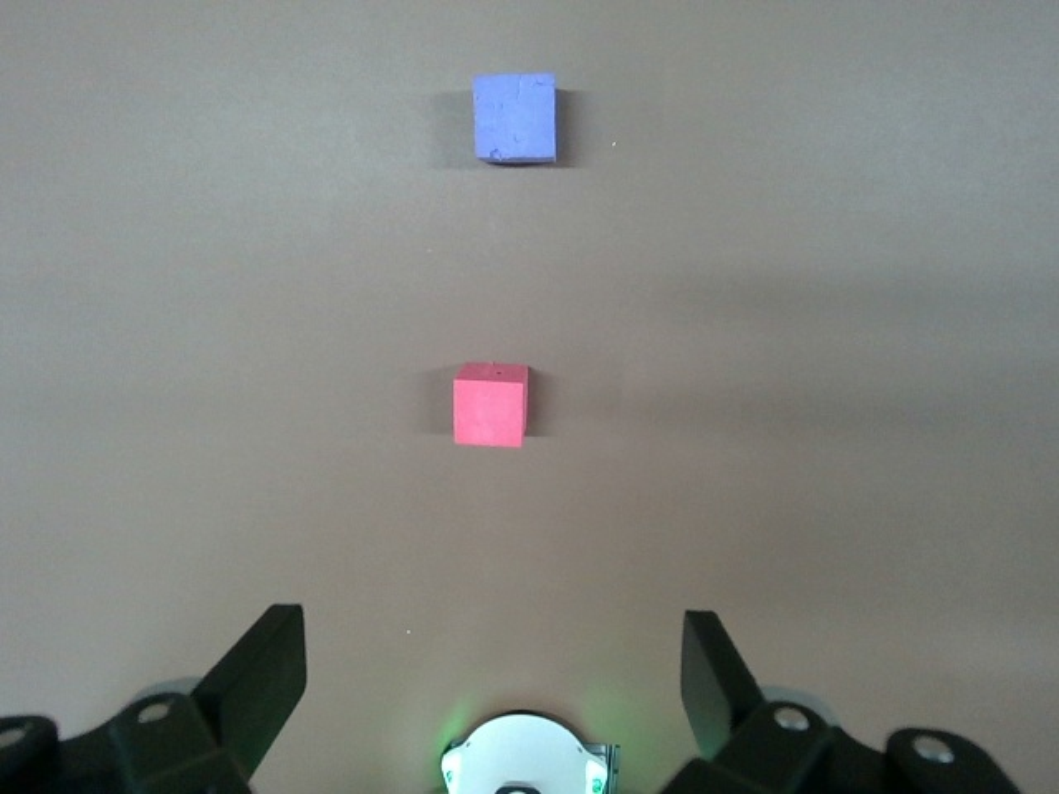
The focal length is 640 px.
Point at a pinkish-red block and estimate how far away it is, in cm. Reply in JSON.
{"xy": [490, 392], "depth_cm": 54.8}
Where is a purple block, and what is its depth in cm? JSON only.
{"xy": [513, 103], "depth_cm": 47.9}
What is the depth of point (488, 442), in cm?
56.0
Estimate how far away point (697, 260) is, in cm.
56.4
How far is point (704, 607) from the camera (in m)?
0.667
